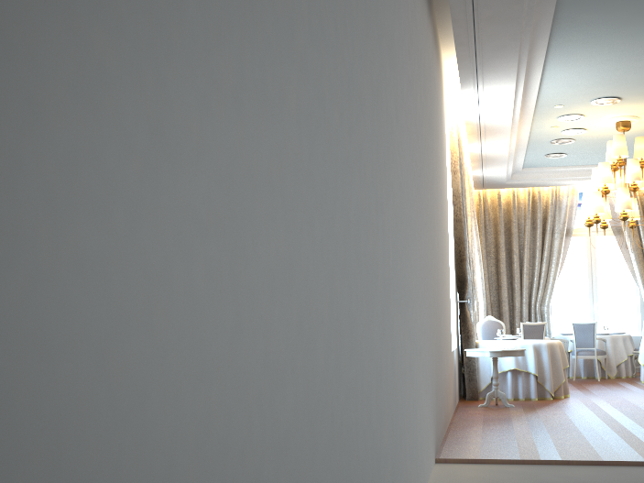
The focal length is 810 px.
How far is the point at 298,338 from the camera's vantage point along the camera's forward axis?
2.14 metres

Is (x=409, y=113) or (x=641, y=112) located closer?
(x=409, y=113)

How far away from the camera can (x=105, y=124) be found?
3.61 feet

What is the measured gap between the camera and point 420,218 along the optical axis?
6151 millimetres

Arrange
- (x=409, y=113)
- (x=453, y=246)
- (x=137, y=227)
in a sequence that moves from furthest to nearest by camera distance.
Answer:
(x=453, y=246) → (x=409, y=113) → (x=137, y=227)

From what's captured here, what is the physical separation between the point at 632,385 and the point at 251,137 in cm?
1357

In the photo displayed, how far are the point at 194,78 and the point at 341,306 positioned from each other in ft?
4.76

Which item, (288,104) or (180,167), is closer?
(180,167)

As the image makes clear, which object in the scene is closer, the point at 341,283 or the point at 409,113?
the point at 341,283

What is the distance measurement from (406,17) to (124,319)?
4.71m

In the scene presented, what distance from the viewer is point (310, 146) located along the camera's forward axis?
92.9 inches

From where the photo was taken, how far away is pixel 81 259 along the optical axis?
1.02 metres

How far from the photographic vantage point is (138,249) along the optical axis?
3.91ft

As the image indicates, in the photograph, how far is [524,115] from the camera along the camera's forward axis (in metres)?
12.3

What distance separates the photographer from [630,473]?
244 inches

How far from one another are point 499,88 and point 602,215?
161 inches

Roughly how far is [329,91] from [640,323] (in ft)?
53.5

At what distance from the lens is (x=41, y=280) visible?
3.07 ft

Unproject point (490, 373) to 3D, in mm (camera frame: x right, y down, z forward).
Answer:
(2466, 1929, 11819)

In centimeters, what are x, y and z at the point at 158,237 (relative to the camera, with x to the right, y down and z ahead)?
(-25, -1, 126)

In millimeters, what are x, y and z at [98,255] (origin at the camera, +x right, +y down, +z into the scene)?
(-291, 18, 1070)

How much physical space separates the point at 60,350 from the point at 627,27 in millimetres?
8951

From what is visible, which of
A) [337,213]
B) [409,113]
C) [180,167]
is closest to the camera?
[180,167]
